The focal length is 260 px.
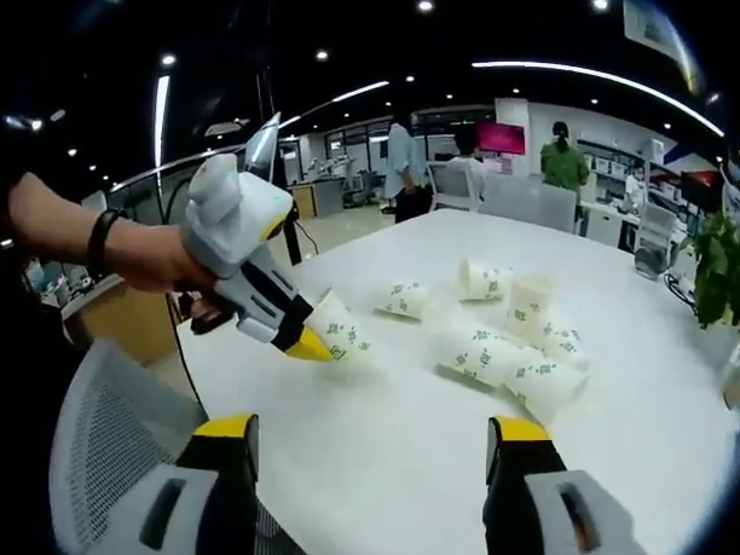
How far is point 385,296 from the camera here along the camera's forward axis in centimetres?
39.1

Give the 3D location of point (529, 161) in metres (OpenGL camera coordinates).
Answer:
(2.773, 2.101, -3.500)

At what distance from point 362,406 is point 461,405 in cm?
11.0

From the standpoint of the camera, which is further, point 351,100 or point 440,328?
point 351,100

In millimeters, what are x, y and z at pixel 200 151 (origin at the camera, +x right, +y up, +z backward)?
(-3850, 2960, -4336)

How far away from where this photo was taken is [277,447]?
0.21 m

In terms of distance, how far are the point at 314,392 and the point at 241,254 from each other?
0.19 m

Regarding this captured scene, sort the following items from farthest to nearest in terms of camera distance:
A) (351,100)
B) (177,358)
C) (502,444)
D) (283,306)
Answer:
(351,100), (177,358), (283,306), (502,444)

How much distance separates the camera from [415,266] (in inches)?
22.99

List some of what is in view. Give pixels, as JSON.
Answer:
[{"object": "mesh chair", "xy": [104, 445]}]

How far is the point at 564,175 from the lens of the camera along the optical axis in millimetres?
1561

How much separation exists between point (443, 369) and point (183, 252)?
30.8 cm

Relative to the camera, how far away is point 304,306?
24.6cm

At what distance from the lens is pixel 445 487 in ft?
0.51

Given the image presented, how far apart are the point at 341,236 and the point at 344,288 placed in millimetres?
2891

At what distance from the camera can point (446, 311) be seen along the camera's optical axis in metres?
0.41

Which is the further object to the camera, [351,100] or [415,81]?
[351,100]

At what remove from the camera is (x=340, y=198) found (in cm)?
493.6
